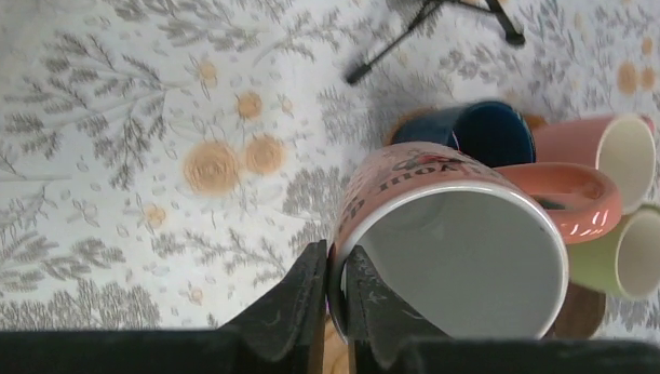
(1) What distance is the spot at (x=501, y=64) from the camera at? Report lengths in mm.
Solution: Approx. 457 millimetres.
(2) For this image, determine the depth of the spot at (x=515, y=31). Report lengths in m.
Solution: Approx. 0.436 metres.
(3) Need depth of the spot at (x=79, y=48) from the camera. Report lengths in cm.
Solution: Approx. 30.4 centimetres.
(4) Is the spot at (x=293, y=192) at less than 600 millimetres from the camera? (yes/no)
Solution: Yes.
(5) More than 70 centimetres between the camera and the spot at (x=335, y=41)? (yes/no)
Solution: No.
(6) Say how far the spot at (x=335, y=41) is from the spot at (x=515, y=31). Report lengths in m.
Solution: Approx. 0.183 metres.
